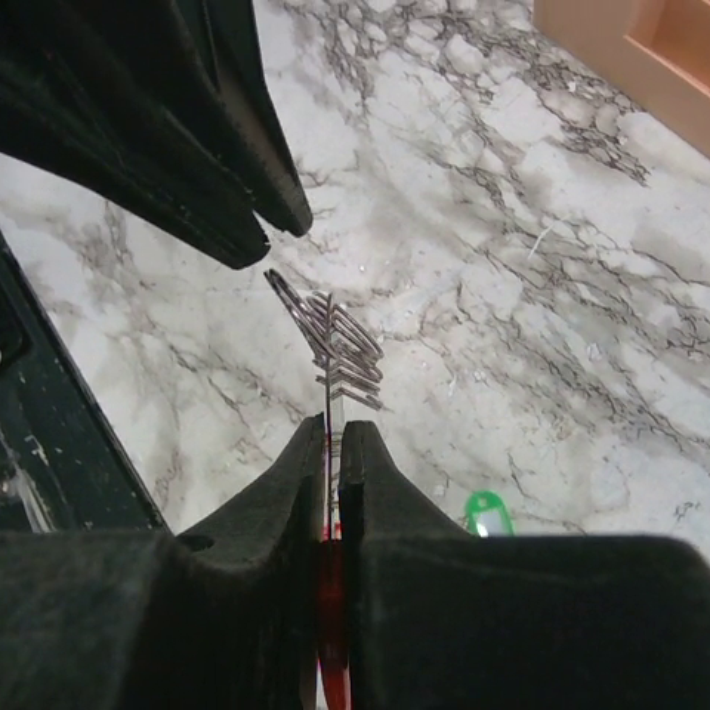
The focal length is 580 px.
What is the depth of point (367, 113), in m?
0.430
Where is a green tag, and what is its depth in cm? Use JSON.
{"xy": [488, 521], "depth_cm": 33.0}
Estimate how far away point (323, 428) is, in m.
0.134
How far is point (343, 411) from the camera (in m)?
0.368
